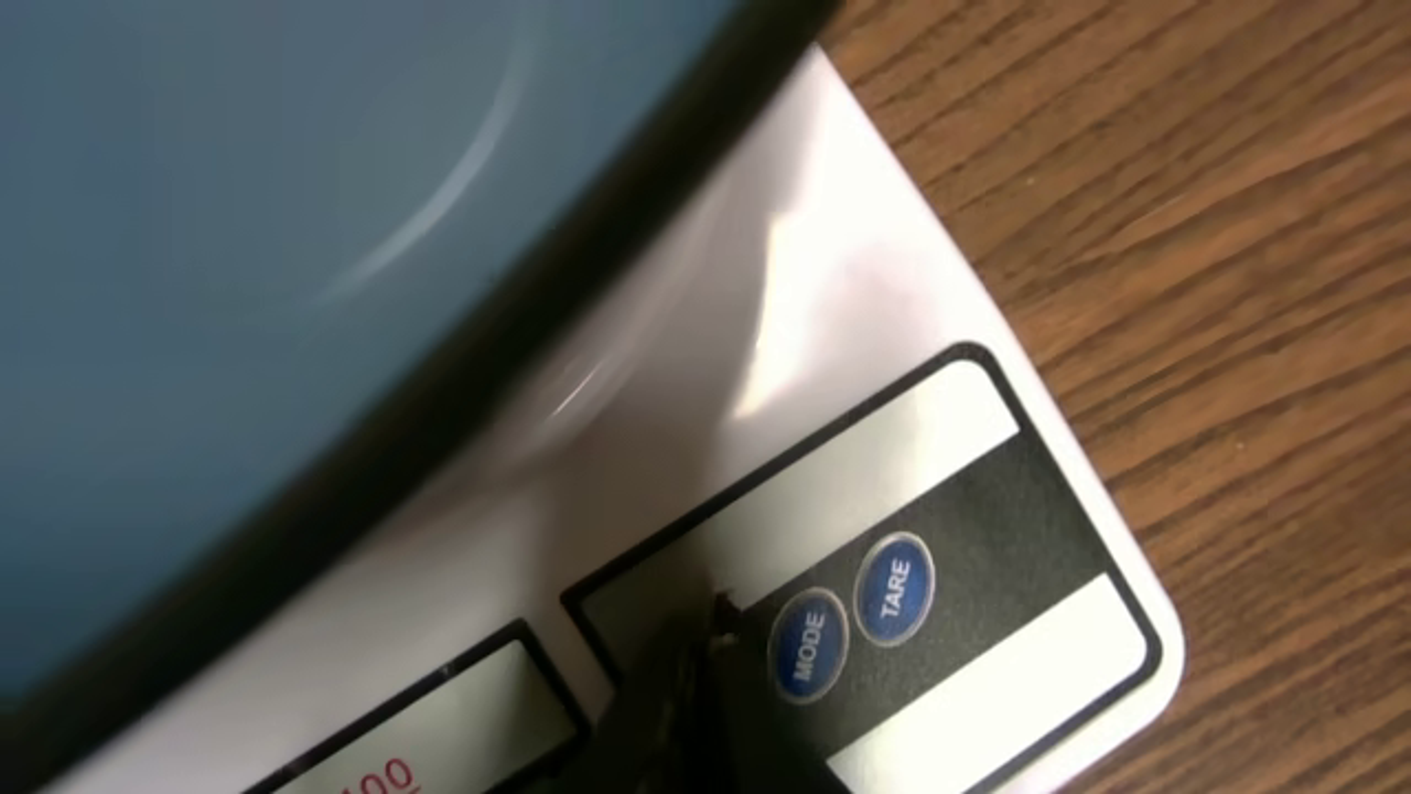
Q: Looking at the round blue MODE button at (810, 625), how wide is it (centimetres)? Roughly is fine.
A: Probably around 1 centimetre.
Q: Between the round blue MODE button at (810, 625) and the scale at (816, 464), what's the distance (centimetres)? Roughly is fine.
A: Best guess: 2 centimetres.
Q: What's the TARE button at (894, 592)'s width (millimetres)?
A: I'd put it at 11 millimetres.
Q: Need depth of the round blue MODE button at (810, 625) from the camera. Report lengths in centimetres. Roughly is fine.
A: It's about 10 centimetres away.
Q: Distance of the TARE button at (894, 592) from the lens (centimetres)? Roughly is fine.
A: It's roughly 10 centimetres from the lens.
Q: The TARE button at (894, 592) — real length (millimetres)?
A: It comes to about 15 millimetres.
